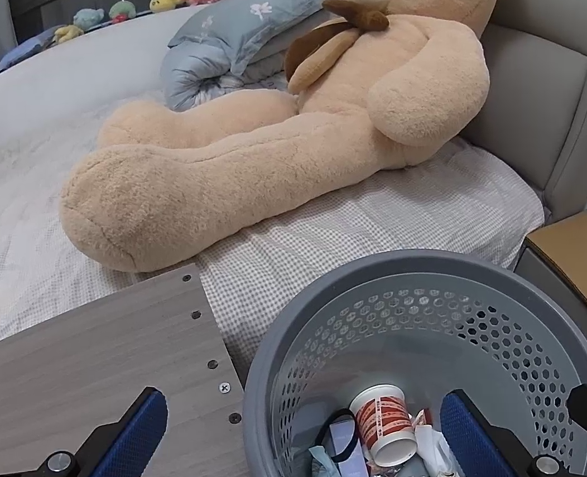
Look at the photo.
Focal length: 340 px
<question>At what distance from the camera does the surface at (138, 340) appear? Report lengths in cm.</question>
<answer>24.8 cm</answer>
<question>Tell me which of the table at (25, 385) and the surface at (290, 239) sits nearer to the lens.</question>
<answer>the table at (25, 385)</answer>
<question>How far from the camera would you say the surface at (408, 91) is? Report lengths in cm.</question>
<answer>45.7 cm</answer>
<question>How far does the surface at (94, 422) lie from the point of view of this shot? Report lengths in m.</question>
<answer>0.190 m</answer>
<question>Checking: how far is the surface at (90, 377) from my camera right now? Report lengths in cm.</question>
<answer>21.9 cm</answer>
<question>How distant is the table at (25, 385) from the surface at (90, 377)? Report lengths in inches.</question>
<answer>3.0 in</answer>
